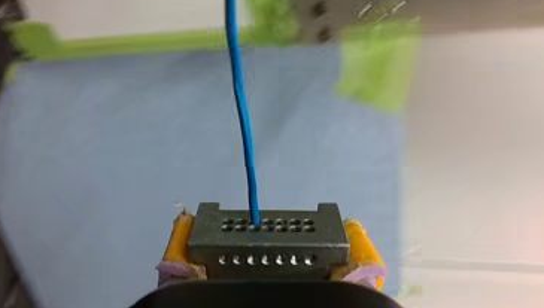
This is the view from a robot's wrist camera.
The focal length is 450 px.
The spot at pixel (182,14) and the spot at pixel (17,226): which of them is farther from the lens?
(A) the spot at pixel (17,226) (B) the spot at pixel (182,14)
(A)
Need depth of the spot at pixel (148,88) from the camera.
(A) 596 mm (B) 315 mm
(A)
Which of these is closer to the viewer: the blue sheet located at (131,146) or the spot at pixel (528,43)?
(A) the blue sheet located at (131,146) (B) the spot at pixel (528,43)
(B)
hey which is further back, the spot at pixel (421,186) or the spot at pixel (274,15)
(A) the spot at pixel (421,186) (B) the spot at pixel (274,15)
(A)
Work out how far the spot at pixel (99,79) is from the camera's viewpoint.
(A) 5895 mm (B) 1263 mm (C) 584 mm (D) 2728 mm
(C)
